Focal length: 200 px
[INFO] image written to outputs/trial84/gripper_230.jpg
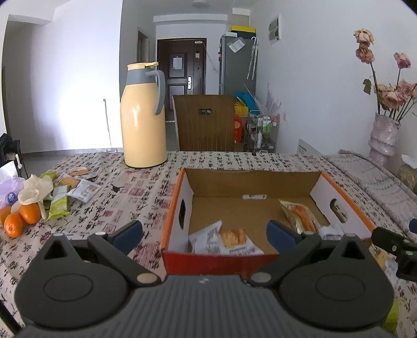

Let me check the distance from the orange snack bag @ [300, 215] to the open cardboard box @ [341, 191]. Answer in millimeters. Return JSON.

{"answer_mm": 106}

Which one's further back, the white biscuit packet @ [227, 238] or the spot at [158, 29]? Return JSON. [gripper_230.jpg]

{"answer": "spot at [158, 29]"}

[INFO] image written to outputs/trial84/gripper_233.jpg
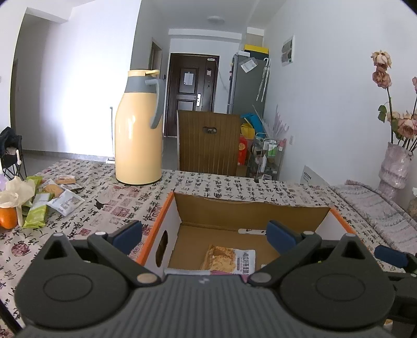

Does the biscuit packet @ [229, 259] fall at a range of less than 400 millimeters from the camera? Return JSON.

{"answer": true}

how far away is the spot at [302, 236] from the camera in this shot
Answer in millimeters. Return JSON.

{"answer_mm": 96}

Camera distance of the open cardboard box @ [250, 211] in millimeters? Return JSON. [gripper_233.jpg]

{"answer_mm": 345}

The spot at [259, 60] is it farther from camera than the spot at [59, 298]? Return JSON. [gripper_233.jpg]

{"answer": true}

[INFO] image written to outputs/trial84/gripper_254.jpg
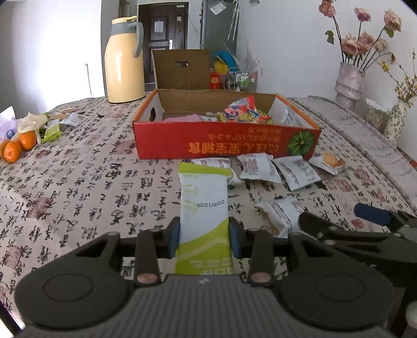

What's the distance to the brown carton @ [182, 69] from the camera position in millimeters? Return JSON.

{"answer_mm": 1131}

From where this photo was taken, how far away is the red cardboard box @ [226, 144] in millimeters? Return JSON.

{"answer_mm": 307}

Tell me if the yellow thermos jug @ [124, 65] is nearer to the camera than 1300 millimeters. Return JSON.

{"answer": true}

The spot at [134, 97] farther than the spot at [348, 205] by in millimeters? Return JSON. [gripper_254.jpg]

{"answer_mm": 357}

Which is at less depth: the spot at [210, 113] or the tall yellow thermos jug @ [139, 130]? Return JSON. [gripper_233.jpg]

{"answer": "tall yellow thermos jug @ [139, 130]"}

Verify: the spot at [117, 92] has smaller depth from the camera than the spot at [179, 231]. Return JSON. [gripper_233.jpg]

{"answer": false}

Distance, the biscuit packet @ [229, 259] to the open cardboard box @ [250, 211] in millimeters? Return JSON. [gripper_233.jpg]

{"answer_mm": 106}

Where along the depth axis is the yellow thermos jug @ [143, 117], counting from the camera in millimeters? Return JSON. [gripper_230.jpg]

{"answer_mm": 499}

